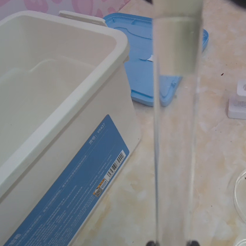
Q: how far pixel (234, 231) from pixel (74, 129)
Give it in inches.
A: 9.1in
Q: Now find how far pixel (243, 159) is from pixel (96, 130). Give it in inches.
A: 8.7in
Q: What's the depth of pixel (222, 75) in this frame (inches)?
A: 15.1in
Q: is pixel (243, 159) closer than 20in to the camera
A: yes
Q: What's the z-distance of pixel (234, 231) from the camera (inches)?
A: 8.9in
Q: How far from pixel (222, 75) is pixel (141, 22) (inches)?
A: 11.7in
Q: Which is nearer to us in this shot, pixel (141, 22) or pixel (113, 42)?
A: pixel (113, 42)
